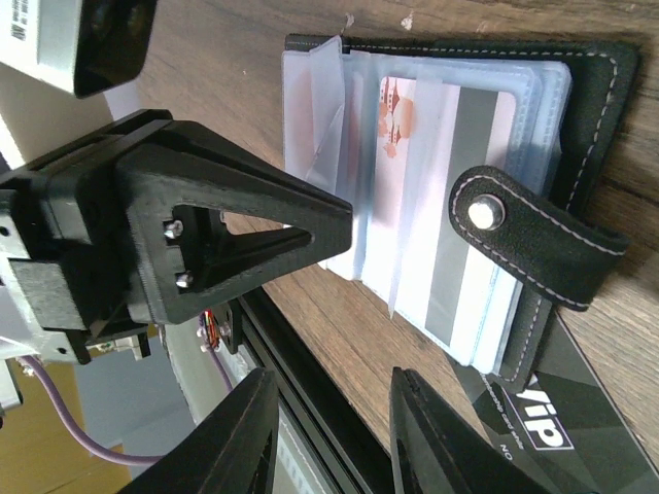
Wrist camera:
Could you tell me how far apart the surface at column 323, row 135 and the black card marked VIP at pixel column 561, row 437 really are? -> 13.9 centimetres
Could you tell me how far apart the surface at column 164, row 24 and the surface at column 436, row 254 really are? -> 36.3 centimetres
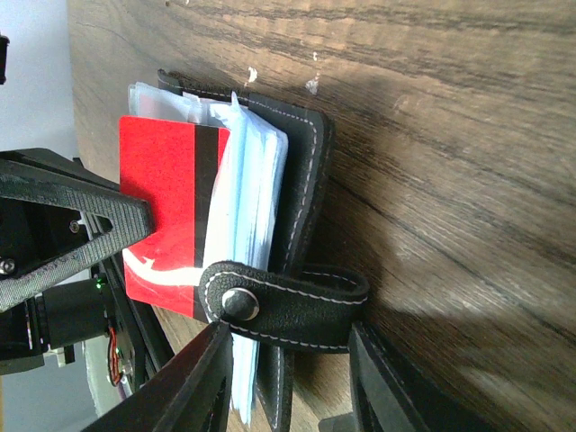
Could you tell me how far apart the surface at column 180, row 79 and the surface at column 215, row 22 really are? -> 4.3 centimetres
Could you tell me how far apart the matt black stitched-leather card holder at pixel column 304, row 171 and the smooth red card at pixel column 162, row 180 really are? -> 8.1 centimetres
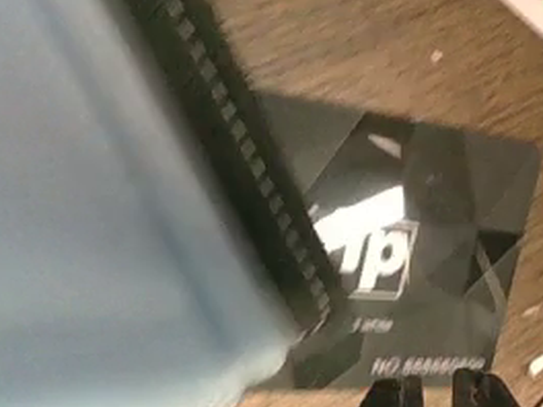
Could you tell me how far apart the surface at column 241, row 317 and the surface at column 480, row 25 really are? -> 7.6 centimetres
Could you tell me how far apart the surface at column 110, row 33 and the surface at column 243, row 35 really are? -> 4.2 centimetres
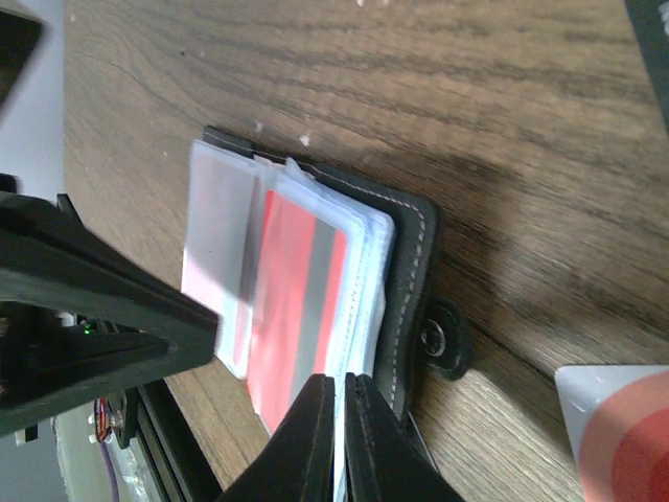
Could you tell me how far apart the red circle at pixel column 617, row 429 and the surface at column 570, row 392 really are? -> 1.0 centimetres
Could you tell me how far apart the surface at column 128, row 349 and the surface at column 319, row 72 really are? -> 11.7 centimetres
